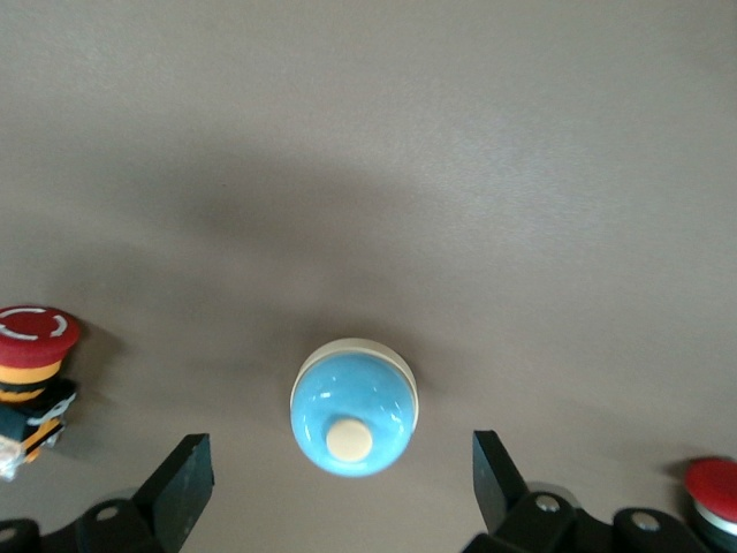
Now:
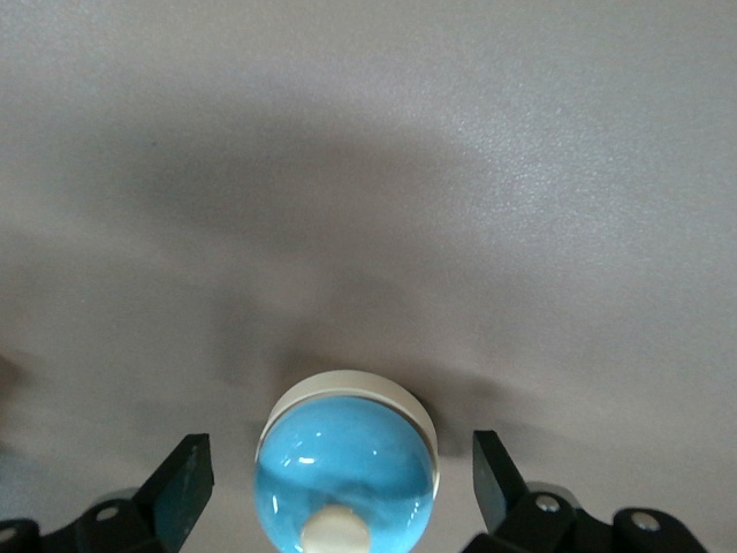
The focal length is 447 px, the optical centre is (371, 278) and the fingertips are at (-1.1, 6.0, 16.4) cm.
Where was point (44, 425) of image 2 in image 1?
[137, 383]
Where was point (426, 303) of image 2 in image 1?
[407, 290]
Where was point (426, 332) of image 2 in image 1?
[407, 309]
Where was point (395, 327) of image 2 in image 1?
[386, 306]
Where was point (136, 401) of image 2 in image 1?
[203, 362]
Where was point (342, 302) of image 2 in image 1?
[349, 289]
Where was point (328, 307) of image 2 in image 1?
[340, 292]
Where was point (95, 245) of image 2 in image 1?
[178, 253]
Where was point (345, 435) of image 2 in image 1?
[354, 378]
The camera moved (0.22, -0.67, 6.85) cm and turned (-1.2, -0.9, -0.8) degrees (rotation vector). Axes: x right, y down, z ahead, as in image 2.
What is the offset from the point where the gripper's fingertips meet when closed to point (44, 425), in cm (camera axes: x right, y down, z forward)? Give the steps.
Match in image 1: (137, 383)
Lens distortion: small
With the camera's turn undone = (137, 383) rotated by (1.2, 0.9, 0.8) degrees = (146, 369)
Parallax in x = 146 − 44 = 102 px
Pixels from centre = 146 − 371 = -225 px
Depth = (focal length × move right − pixels from centre × move ahead) / parallax = (447 × 0.22 − (-225) × 6.85) / 102 = (98.34 − (-1541.25)) / 102 = 1639.59 / 102 = 16.1 cm
Right of the camera ≈ -11.9 cm
Down from the camera ≈ 5.4 cm
From the fingertips = (right, down, depth) − fingertips = (-11.9, 5.4, 16.1) − (-1.1, 6.0, 16.4) = (-10.8, -0.6, -0.3) cm
If I closed now, would that point be between the fingertips? no
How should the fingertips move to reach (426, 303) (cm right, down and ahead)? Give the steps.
Match in image 1: (407, 290)
Lens distortion: small
With the camera's turn undone = (407, 290) rotated by (1.2, 0.9, 0.8) degrees = (414, 281)
Parallax in y = 281 − 303 = -22 px
Pixels from centre = 281 − 278 = 3 px
Depth = (focal length × move down − pixels from centre × move ahead) / parallax = (447 × (-0.67) − 3 × 6.85) / (-22) = (-299.49 − 20.55) / (-22) = -320.04 / (-22) = 14.5 cm
Right of the camera = (x − centre x) × depth / focal length = (426 − 371) × 14.5 / 447 = 1.8 cm
Down from the camera = (y − centre y) × depth / focal length = (303 − 278) × 14.5 / 447 = 0.8 cm
From the fingertips = (right, down, depth) − fingertips = (1.8, 0.8, 14.5) − (-1.1, 6.0, 16.4) = (2.9, -5.2, -1.9) cm
If I closed now, would that point be between the fingertips? no
